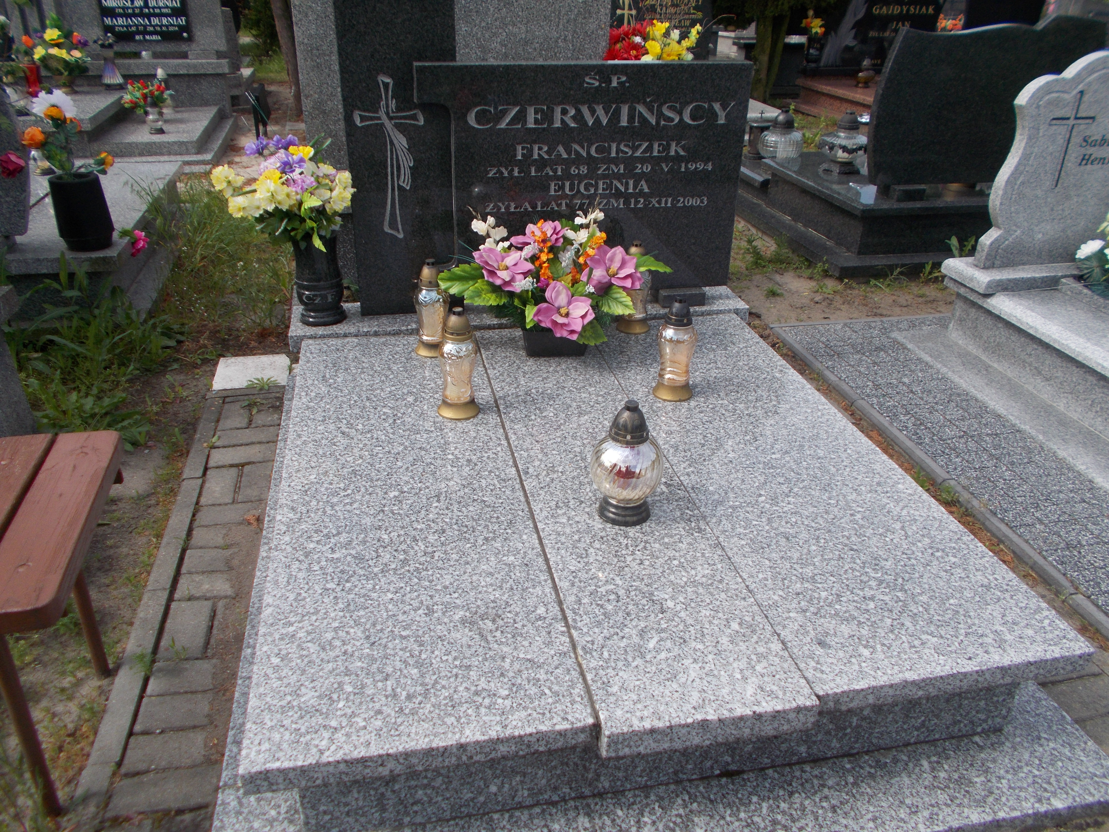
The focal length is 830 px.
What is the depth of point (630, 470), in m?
1.635
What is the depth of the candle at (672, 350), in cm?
220.5
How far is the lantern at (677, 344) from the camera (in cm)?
220.5
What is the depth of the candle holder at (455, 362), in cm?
209.8
